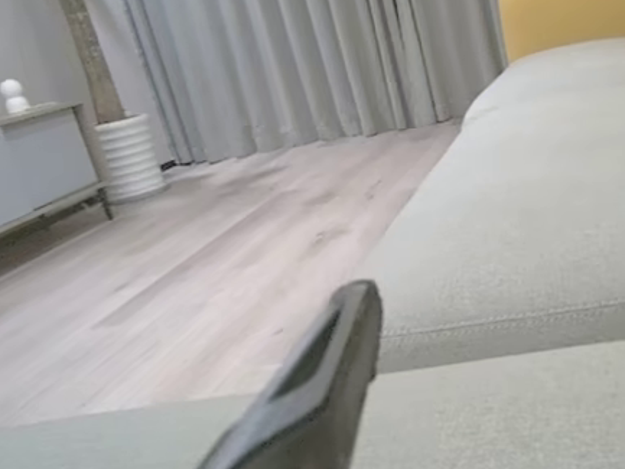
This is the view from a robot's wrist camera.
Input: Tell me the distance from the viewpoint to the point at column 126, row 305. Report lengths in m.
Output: 2.06 m
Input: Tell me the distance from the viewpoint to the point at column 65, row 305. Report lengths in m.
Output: 2.21 m
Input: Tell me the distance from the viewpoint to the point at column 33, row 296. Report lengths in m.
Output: 2.39 m
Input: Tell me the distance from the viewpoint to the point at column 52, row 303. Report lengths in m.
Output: 2.27 m
